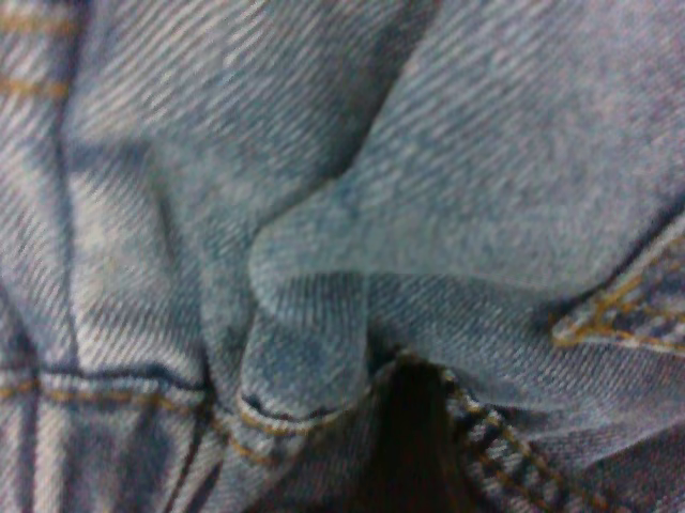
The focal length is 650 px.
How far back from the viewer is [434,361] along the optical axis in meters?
0.101

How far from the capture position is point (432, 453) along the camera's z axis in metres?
0.091

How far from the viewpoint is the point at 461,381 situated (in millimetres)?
102

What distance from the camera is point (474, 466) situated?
10.3cm

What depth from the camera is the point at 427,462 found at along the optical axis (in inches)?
3.51

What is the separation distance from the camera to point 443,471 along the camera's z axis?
87 millimetres

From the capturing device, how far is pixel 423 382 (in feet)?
0.330
